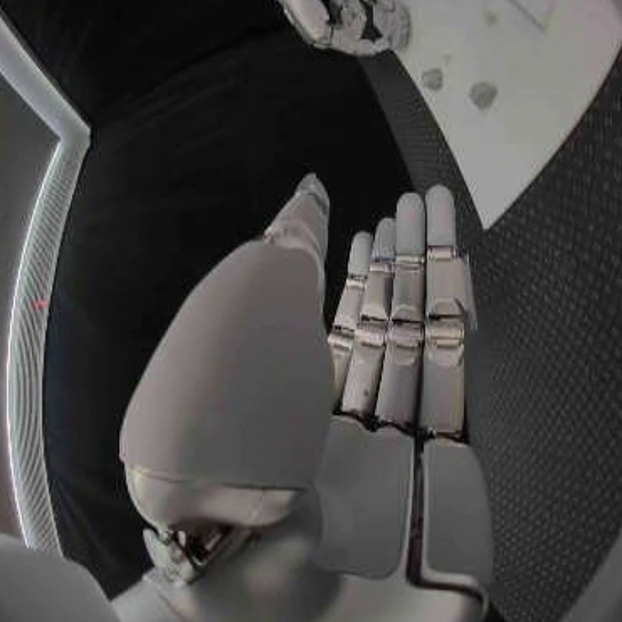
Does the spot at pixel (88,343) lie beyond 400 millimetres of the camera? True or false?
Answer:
True.
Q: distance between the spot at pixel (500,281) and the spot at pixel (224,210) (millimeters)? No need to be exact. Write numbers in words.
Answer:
Eight hundred fifty-two millimetres.
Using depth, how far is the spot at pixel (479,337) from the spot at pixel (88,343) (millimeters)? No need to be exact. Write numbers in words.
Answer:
One thousand three hundred eight millimetres.
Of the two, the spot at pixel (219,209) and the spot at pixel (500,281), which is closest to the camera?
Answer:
The spot at pixel (500,281).
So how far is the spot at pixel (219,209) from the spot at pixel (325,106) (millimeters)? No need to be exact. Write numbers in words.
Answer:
Five hundred ninety-six millimetres.
